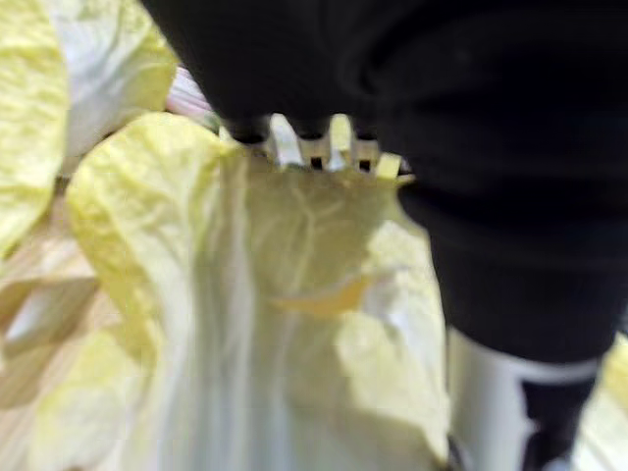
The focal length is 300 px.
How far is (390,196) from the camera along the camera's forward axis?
0.158 m

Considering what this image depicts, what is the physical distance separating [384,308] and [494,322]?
71mm

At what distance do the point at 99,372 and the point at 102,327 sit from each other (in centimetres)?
5.1

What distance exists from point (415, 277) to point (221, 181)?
11.0 centimetres

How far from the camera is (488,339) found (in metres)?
0.071

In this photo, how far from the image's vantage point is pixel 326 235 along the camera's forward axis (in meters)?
0.146

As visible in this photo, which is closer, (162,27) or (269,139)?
(162,27)

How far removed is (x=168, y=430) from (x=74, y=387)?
0.054 m

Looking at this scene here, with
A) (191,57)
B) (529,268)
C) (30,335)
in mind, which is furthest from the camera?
(30,335)

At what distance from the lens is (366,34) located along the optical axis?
0.169 feet

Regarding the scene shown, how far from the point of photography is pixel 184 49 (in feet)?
0.243

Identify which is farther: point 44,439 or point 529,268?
point 44,439

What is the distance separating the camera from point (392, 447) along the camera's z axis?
0.354 ft

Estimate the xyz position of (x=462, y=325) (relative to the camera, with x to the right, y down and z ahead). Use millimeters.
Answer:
(35, 20, 74)

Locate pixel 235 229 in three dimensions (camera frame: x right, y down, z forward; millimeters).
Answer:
(-43, -7, 144)

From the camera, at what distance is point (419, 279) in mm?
143

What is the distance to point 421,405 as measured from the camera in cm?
11.5

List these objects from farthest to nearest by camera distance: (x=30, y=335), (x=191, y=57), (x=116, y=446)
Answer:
1. (x=30, y=335)
2. (x=116, y=446)
3. (x=191, y=57)

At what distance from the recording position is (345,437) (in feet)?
0.370

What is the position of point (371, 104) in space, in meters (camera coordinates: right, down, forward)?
(0.014, -0.039, 0.082)

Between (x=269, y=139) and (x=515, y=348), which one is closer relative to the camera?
(x=515, y=348)

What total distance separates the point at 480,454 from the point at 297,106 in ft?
0.366
